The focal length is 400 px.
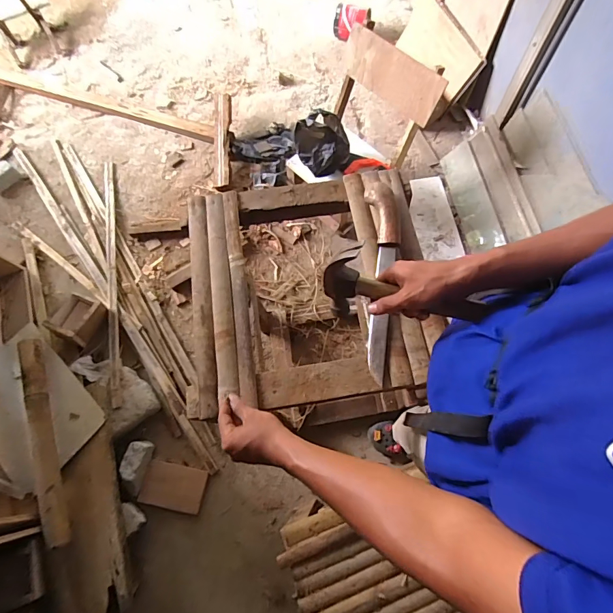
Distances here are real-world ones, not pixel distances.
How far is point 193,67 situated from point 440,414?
2.23 m

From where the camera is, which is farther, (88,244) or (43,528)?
(88,244)

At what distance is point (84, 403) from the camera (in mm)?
1378

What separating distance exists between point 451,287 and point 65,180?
183.4cm

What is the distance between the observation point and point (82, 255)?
64.12 inches

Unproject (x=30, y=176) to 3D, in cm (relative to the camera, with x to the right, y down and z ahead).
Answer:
(-121.4, -57.8, 178.7)

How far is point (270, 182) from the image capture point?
153.3 cm

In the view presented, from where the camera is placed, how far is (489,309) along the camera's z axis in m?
0.50

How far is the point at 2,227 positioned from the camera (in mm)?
1673

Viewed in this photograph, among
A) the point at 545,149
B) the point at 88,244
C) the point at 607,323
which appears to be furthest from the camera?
the point at 88,244

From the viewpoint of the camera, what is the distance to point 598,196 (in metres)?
1.11

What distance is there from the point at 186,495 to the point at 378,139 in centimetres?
158.2

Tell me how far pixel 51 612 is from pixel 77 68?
7.578 ft

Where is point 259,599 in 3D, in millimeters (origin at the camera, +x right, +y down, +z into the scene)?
(-135, 855, 1217)

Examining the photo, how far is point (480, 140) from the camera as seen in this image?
1.51 m

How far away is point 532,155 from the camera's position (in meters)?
1.33

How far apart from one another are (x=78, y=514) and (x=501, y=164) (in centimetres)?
182.1

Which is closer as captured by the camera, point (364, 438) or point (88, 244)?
point (364, 438)

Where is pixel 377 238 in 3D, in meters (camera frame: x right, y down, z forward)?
(0.129, -0.123, 0.707)

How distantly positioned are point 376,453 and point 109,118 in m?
1.88

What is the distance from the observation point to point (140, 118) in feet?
6.00

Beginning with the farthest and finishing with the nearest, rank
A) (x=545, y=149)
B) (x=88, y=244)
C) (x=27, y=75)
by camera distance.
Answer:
(x=27, y=75) → (x=88, y=244) → (x=545, y=149)

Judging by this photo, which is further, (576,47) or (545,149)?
(545,149)
